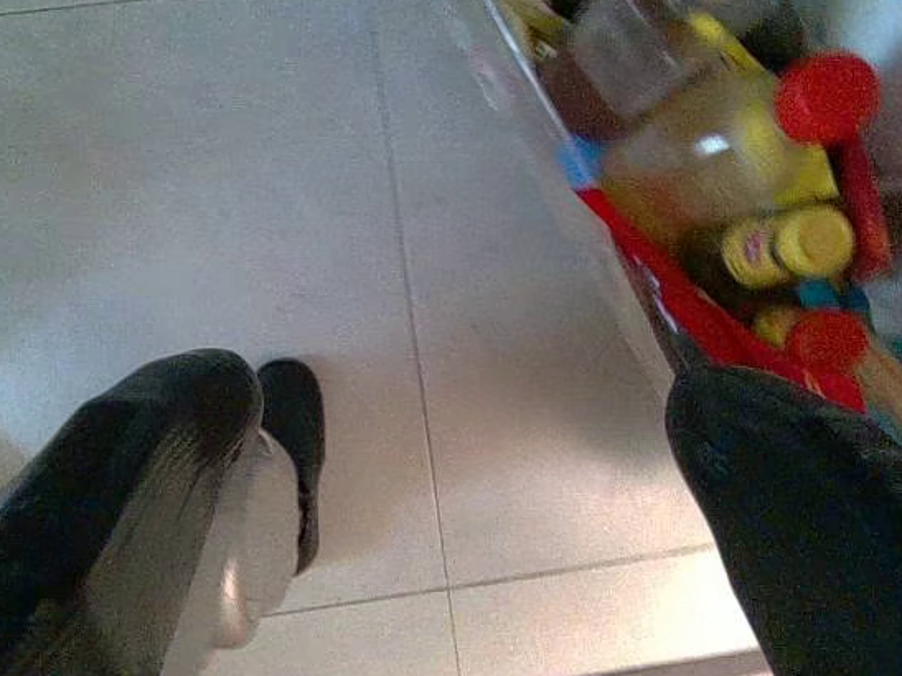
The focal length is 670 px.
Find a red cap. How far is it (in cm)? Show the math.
Location: (826, 99)
Opposite edges: (826, 53), (826, 144)
Apparent size = 144 - 53 = 91 px
Actual size: about 3.6 cm
Distance from the camera = focal length * actual size / apparent size = 670 * 3.6 / 91 = 26.5 cm
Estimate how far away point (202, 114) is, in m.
0.640
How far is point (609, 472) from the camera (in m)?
0.674
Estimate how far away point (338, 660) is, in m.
0.670
